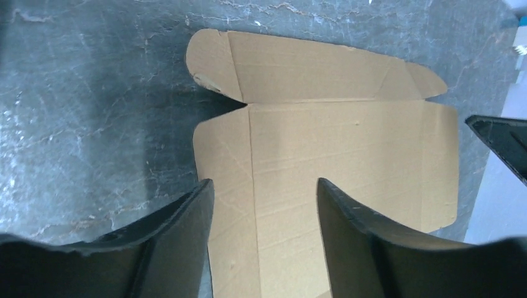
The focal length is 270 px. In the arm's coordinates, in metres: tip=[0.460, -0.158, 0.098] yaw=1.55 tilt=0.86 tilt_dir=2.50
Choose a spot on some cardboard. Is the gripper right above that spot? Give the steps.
Cardboard: pixel (337, 121)
Spot straight below the gripper: (228, 164)
Offset right in the picture ≈ 0.119 m
Offset up in the picture ≈ 0.021 m
Picture right, in the arm's axes = (cos(yaw), sin(yaw)) = (cos(1.55), sin(1.55)) = (0.021, 1.000)
Picture up, in the arm's axes = (-sin(yaw), cos(yaw)) = (-1.000, 0.021)
Move = offset right × picture right + offset up × picture up = 0.119 × (0.021, 1.000) + 0.021 × (-1.000, 0.021) = (-0.019, 0.119) m
New position = tip + move = (0.460, -0.158) + (-0.019, 0.119) = (0.441, -0.039) m
Distance to move = √((-0.019)² + 0.119²) = 0.121 m
Lined up (within 0.02 m)? 0.121 ≥ 0.02, so no
